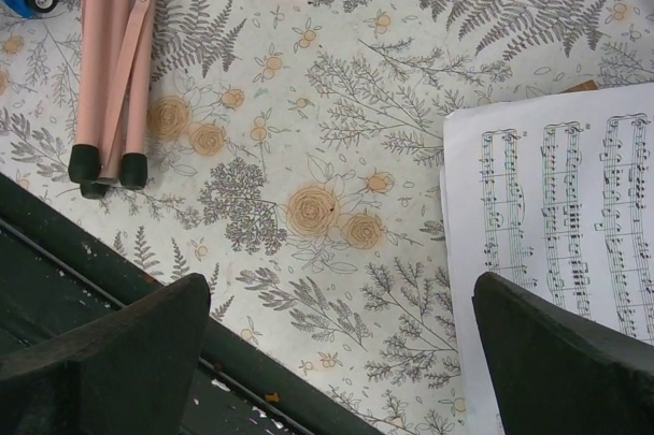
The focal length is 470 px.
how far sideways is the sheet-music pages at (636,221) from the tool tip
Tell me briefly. Close to 20.2 cm to the right.
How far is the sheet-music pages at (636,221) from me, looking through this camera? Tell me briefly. Approximately 31.7 cm.
